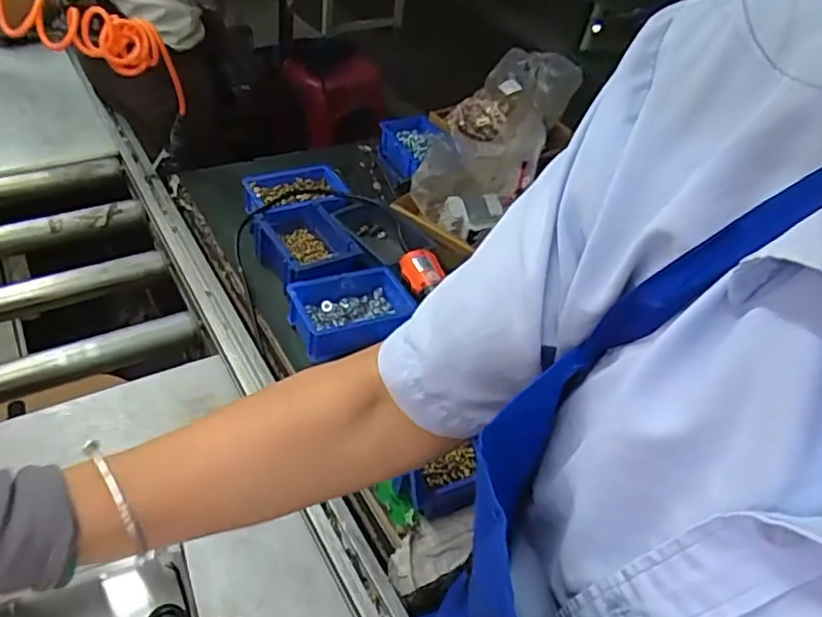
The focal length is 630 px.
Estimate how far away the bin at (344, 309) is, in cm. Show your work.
Endpoints: (292, 328), (408, 289)
Real size ≈ 15.7 cm
Size in the image = √((408 − 292)² + (328 − 289)²) = 122 px
Distance from the camera = focal length × real size ÷ size in the image = 630 × 15.7 ÷ 122 = 81.1 cm
